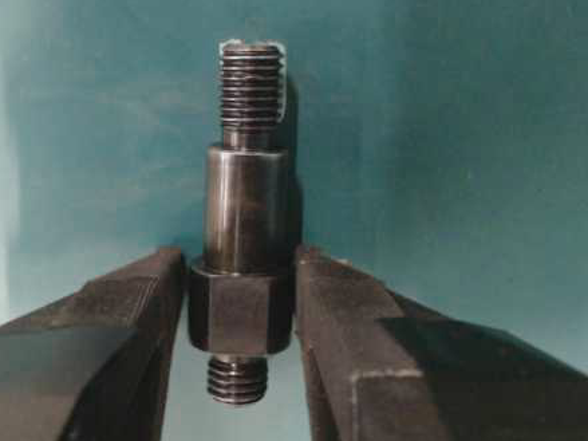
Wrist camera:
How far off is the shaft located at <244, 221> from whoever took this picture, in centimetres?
15.5 centimetres
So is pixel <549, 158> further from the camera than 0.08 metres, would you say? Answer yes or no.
yes
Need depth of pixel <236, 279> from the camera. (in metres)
0.154 metres
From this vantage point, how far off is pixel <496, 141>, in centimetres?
15.0 centimetres
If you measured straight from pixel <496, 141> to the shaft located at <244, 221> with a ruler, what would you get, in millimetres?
46 millimetres
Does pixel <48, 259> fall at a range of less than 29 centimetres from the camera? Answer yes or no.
yes
